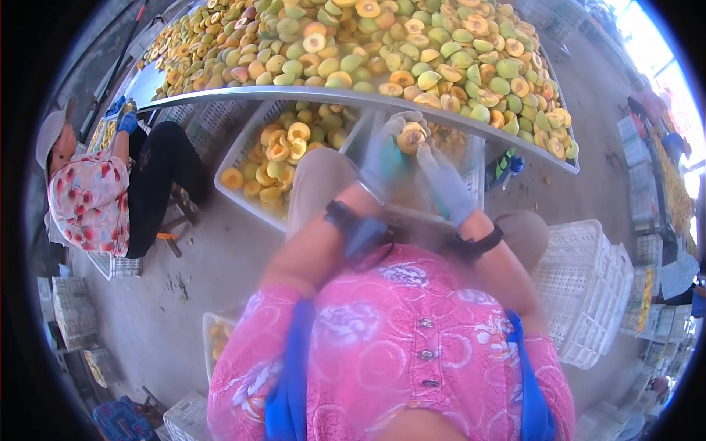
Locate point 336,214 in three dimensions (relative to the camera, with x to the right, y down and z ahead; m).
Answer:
(-0.052, -0.015, 0.330)

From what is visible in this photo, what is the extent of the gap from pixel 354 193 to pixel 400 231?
51.4 centimetres

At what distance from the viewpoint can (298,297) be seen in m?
0.26

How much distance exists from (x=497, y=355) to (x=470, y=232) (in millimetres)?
193

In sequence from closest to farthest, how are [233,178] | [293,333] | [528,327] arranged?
[293,333] < [528,327] < [233,178]

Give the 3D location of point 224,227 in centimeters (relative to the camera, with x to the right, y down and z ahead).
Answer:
(-64.3, 0.9, 83.8)

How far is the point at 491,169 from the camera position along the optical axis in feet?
2.37

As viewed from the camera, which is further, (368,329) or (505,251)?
(505,251)

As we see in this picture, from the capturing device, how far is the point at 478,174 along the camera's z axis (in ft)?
2.00

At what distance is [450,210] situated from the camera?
0.33 m

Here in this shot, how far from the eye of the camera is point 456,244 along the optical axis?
1.225 ft

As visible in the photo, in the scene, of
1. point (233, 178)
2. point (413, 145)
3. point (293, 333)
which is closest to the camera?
point (293, 333)

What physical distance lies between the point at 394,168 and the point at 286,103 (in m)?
0.62

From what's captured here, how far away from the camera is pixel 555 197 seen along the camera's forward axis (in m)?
0.86

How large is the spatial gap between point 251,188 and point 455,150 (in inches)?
27.34

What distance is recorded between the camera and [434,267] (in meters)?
0.34

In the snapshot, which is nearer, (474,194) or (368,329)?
(368,329)

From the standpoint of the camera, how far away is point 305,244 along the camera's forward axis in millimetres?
316

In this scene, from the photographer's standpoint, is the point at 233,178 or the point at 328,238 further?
the point at 233,178

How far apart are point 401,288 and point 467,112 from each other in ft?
1.41

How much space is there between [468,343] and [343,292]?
146 millimetres

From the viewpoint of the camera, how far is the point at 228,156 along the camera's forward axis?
592mm

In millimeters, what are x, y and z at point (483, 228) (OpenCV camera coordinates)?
(171, 5, 317)
